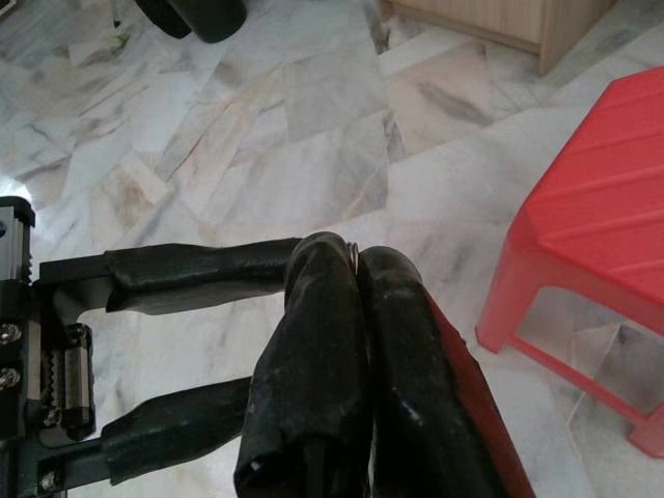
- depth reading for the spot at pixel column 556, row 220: 43.6 cm
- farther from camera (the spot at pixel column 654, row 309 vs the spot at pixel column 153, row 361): the spot at pixel column 153, row 361
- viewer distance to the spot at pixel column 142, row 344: 111.9 cm
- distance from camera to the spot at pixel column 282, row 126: 131.6 cm
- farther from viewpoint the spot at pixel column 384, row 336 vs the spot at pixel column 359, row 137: the spot at pixel column 359, row 137
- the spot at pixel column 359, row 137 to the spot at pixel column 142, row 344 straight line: 81.8 cm
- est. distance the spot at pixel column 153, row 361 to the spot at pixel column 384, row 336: 116.1 cm
